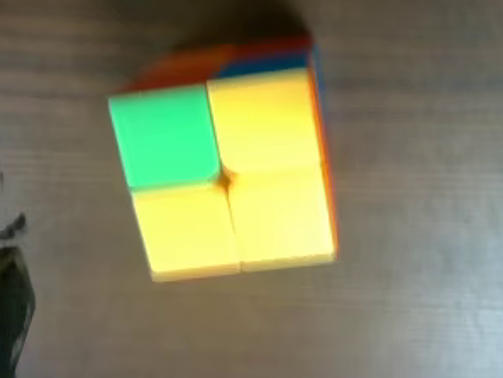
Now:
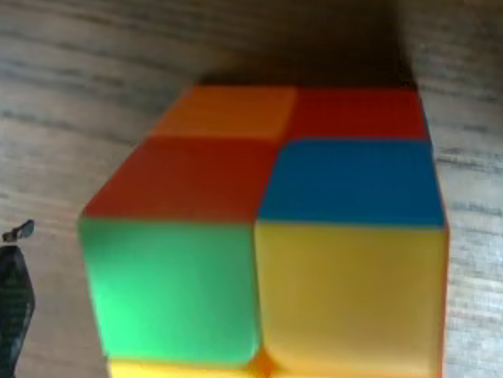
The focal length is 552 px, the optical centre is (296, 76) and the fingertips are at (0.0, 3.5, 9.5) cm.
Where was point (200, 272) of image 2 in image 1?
[181, 119]
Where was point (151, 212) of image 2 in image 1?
[151, 87]
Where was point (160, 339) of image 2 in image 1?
[161, 170]
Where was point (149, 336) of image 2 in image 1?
[155, 169]
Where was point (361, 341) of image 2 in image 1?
[277, 147]
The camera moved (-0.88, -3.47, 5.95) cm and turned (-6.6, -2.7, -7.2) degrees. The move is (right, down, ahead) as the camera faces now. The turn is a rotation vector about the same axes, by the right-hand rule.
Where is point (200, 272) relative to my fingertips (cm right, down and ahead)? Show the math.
Match in image 1: (181, 119)
Lens distortion: small
Corrected for the turn = (181, 119) rotated by (6.6, 2.7, 7.2) degrees = (207, 42)
Disparity in y = 42 - 272 = -230 px
Pixels from centre = 42 - 76 = -34 px
Depth = (focal length * move down - pixels from centre * move ahead) / disparity = (552 * (-3.47) - (-34) * 5.95) / (-230) = (-1915.44 - (-202.3)) / (-230) = -1713.14 / (-230) = 7.4 cm
Right of the camera = (x - centre x) * depth / focal length = (200 - 296) * 7.4 / 552 = -1.3 cm
Down from the camera = (y - centre y) * depth / focal length = (272 - 76) * 7.4 / 552 = 2.6 cm
From the fingertips = (right, down, depth) - fingertips = (-1.3, 2.6, 7.4) - (0.0, 3.5, 9.5) = (-1.3, -0.9, -2.1) cm
Between the fingers? maybe
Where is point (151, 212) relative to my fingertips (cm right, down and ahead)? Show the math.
Match in image 1: (151, 87)
Lens distortion: small
Corrected for the turn = (151, 87) rotated by (6.6, 2.7, 7.2) degrees = (181, 7)
Disparity in y = 7 - 212 = -205 px
Pixels from centre = 7 - 76 = -69 px
Depth = (focal length * move down - pixels from centre * move ahead) / disparity = (552 * (-3.47) - (-69) * 5.95) / (-205) = (-1915.44 - (-410.55)) / (-205) = -1504.89 / (-205) = 7.3 cm
Right of the camera = (x - centre x) * depth / focal length = (151 - 296) * 7.3 / 552 = -1.9 cm
Down from the camera = (y - centre y) * depth / focal length = (212 - 76) * 7.3 / 552 = 1.8 cm
From the fingertips = (right, down, depth) - fingertips = (-1.9, 1.8, 7.3) - (0.0, 3.5, 9.5) = (-1.9, -1.7, -2.2) cm
Between the fingers? no
